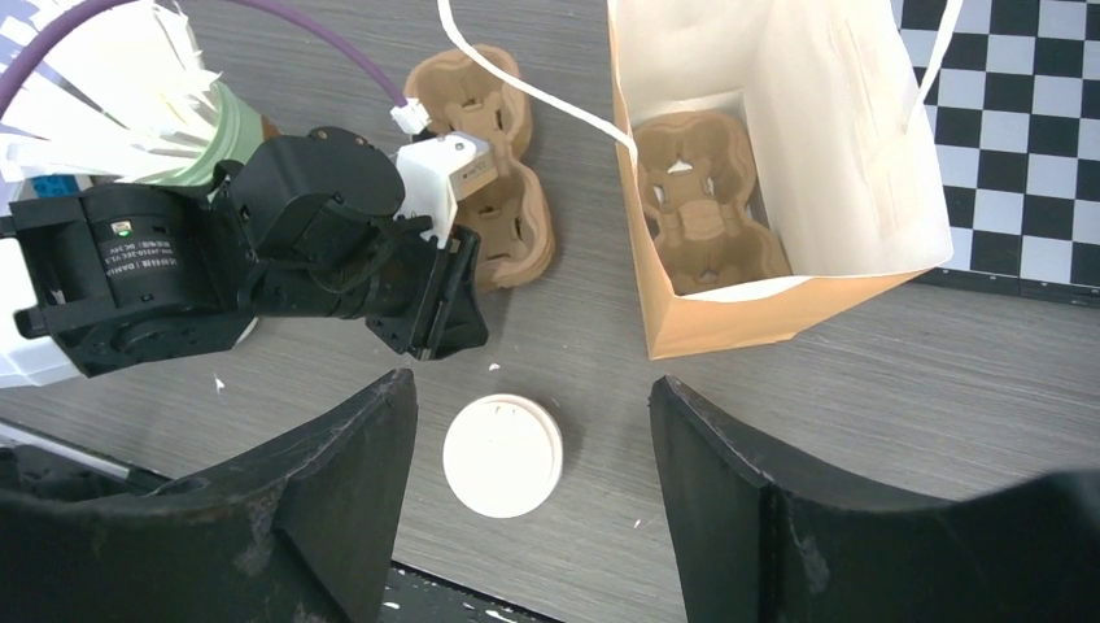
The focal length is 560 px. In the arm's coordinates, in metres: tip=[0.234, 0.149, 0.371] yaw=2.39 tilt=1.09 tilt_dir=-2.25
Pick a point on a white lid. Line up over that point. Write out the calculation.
White lid: pixel (502, 447)
Spot straight below the gripper: (598, 424)
Error right in the image ~ -0.065 m
Error up in the image ~ -0.018 m
Image right, in the arm's axes = (cos(yaw), sin(yaw)) = (cos(2.39), sin(2.39)) = (-0.731, 0.683)
Image up, in the arm's axes = (-sin(yaw), cos(yaw)) = (-0.683, -0.731)
Move = error right * image right + error up * image up = -0.065 * (-0.731, 0.683) + (-0.018) * (-0.683, -0.731) = (0.060, -0.031) m
Goal = tip + move = (0.234, 0.149) + (0.060, -0.031) = (0.294, 0.118) m
Length of the move = sqrt(0.060**2 + (-0.031)**2) = 0.068 m
Lined up already (within 0.02 m)? 0.068 >= 0.02, so no
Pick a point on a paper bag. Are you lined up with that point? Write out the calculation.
Paper bag: pixel (795, 65)
Spot straight below the gripper: (598, 424)
Error right in the image ~ 0.140 m
Error up in the image ~ 0.219 m
Image right, in the arm's axes = (cos(yaw), sin(yaw)) = (cos(2.39), sin(2.39)) = (-0.731, 0.683)
Image up, in the arm's axes = (-sin(yaw), cos(yaw)) = (-0.683, -0.731)
Move = error right * image right + error up * image up = 0.140 * (-0.731, 0.683) + 0.219 * (-0.683, -0.731) = (-0.252, -0.064) m
Goal = tip + move = (0.234, 0.149) + (-0.252, -0.064) = (-0.018, 0.085) m
Length of the move = sqrt((-0.252)**2 + (-0.064)**2) = 0.260 m
Lined up (within 0.02 m)? 0.260 >= 0.02, so no
